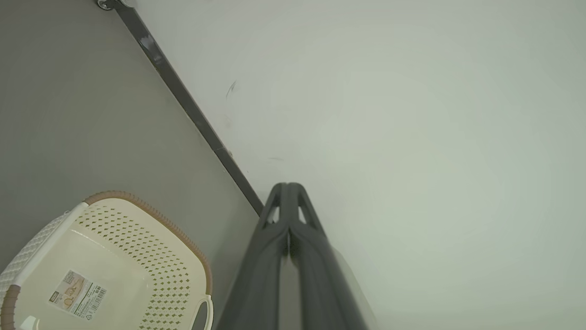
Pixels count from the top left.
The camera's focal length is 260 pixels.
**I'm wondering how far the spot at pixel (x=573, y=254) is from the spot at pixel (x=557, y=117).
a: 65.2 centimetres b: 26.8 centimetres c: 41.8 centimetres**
a

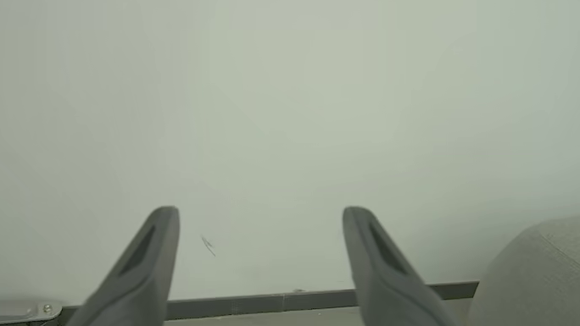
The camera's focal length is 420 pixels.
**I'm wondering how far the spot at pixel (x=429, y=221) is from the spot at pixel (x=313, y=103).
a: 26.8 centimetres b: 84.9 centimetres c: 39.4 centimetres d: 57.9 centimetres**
c

